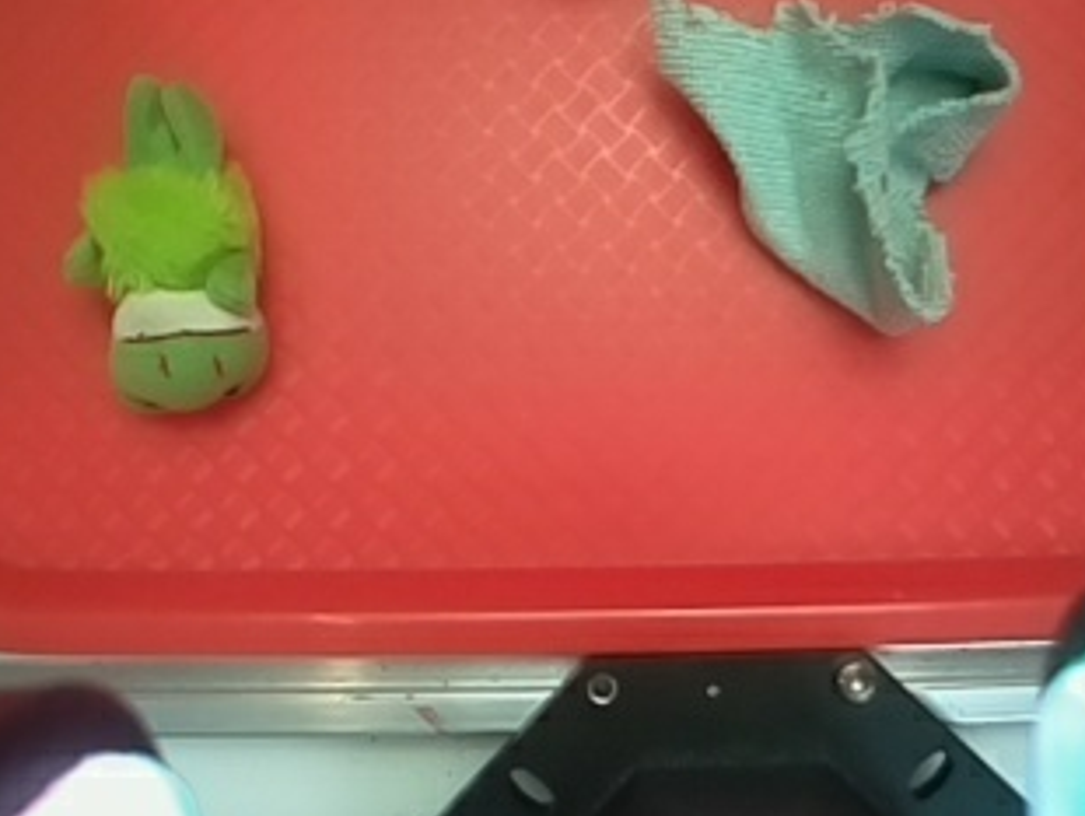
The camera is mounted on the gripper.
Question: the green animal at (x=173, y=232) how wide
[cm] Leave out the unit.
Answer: 4.3

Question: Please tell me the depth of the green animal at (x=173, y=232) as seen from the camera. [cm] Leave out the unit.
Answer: 25.4

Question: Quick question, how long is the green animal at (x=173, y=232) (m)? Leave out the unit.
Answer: 0.076

